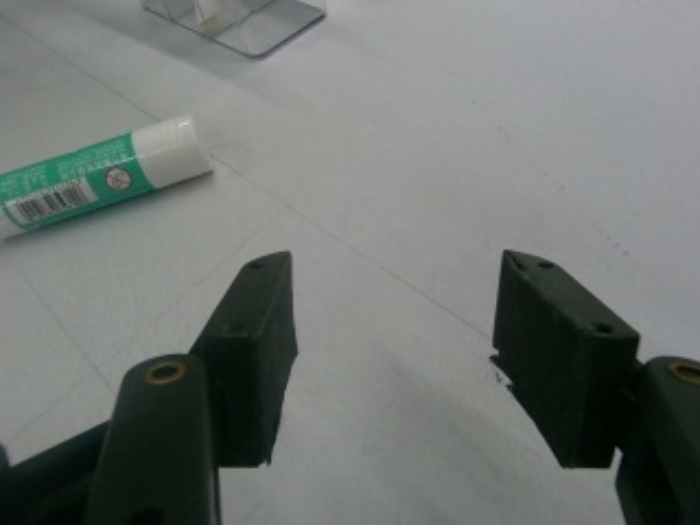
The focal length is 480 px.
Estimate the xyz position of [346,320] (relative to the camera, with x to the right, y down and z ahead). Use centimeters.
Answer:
(-0.1, 2.0, 16.3)

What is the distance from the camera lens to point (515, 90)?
219 millimetres

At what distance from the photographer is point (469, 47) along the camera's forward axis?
0.24m

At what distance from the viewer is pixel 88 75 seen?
0.28 m

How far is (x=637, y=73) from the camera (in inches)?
8.50

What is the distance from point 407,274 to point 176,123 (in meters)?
0.12

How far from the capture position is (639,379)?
6.8 centimetres

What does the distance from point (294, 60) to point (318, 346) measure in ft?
0.56

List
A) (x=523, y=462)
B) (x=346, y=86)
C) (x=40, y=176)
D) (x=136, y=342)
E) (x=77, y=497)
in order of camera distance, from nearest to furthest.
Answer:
(x=77, y=497) < (x=523, y=462) < (x=136, y=342) < (x=40, y=176) < (x=346, y=86)

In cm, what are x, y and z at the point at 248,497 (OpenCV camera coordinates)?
(-2.9, 6.7, 13.4)

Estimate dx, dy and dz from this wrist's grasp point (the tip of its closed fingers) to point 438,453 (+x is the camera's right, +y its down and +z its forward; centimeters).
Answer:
(1.6, 4.8, 2.3)

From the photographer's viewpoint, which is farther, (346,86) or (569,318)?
(346,86)

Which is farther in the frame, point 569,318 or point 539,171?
point 539,171

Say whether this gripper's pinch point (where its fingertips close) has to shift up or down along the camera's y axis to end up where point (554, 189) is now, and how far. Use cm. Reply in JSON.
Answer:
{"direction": "up", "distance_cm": 3.5}

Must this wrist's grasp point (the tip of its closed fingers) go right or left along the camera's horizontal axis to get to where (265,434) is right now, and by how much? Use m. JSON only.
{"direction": "left", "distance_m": 0.023}

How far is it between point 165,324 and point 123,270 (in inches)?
1.35

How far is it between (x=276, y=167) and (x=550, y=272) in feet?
0.48

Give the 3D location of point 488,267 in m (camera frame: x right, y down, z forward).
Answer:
(0.049, 0.002, 0.168)

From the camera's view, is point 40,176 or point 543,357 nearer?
point 543,357

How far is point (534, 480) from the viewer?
0.420 feet

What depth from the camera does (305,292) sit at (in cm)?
17.1

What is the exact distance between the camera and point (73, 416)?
0.15m

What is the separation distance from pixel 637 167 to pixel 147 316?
0.20 metres

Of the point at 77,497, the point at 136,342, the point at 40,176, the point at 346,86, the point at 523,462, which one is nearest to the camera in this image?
the point at 77,497

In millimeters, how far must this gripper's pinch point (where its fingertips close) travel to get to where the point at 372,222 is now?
76

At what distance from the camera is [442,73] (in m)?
0.23

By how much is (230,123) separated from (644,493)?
219mm
